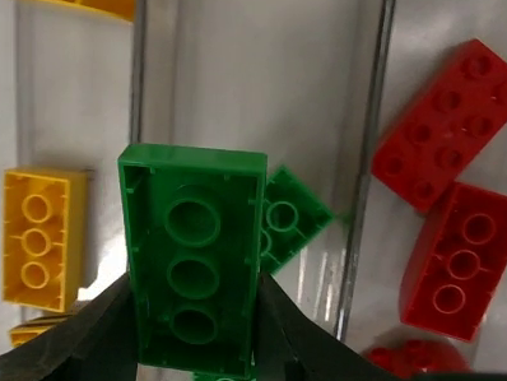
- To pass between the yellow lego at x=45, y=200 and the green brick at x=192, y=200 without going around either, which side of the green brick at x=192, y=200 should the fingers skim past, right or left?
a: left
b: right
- a
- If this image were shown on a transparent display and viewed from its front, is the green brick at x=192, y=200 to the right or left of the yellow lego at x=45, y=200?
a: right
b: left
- a
